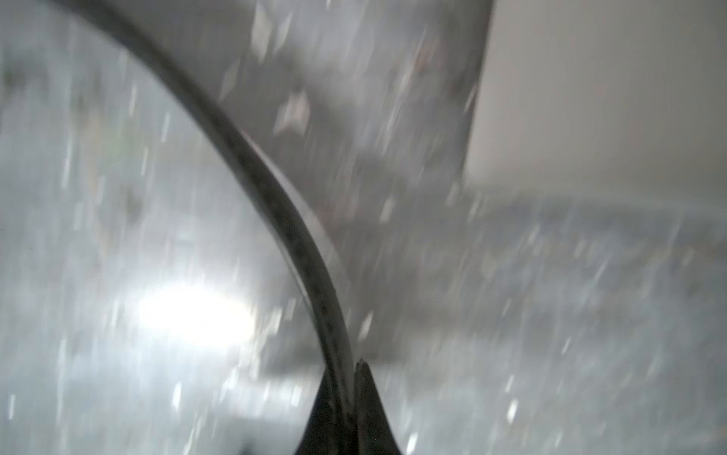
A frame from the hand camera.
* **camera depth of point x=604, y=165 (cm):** 10.3
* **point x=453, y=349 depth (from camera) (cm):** 11.1
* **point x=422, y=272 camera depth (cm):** 10.3
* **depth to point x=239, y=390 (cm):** 10.2
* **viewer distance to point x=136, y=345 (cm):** 9.4
